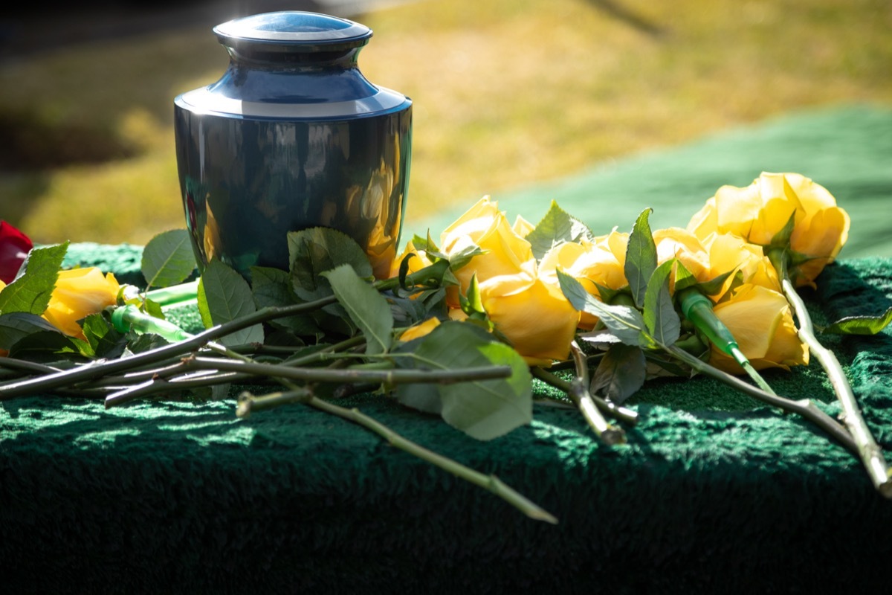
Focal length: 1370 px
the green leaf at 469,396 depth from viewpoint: 78.6 centimeters
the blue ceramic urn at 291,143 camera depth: 89.2 centimeters
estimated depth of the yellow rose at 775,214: 99.6 centimeters
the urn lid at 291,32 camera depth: 90.8 centimeters
